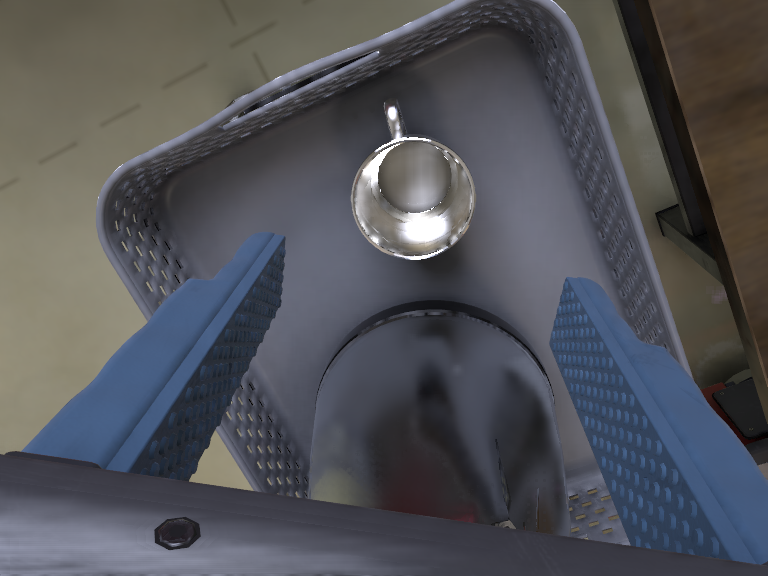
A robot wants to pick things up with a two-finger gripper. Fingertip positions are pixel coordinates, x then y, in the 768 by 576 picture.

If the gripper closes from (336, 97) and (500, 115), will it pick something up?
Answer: No

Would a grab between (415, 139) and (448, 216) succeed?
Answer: No

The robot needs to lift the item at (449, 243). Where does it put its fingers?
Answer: [[335, 182], [493, 190]]

